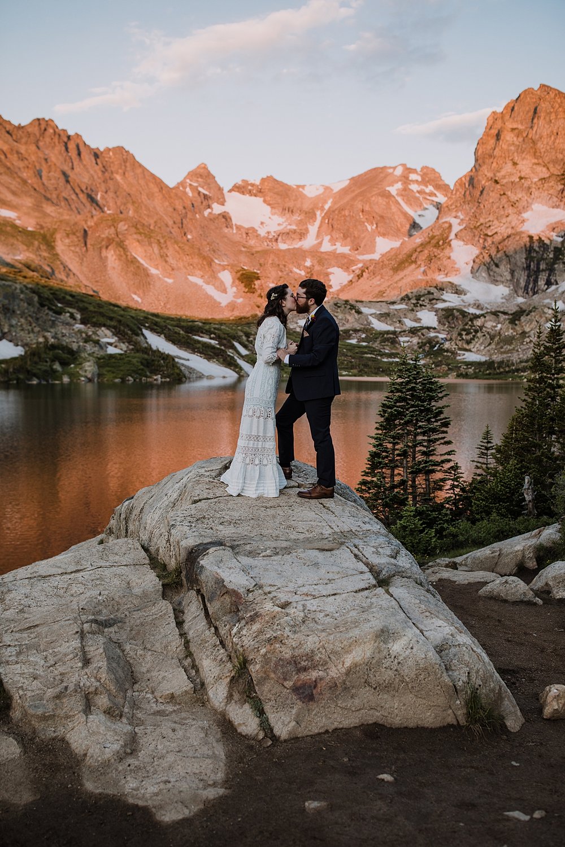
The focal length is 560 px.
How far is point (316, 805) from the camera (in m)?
5.094
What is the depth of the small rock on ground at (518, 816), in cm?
496.5
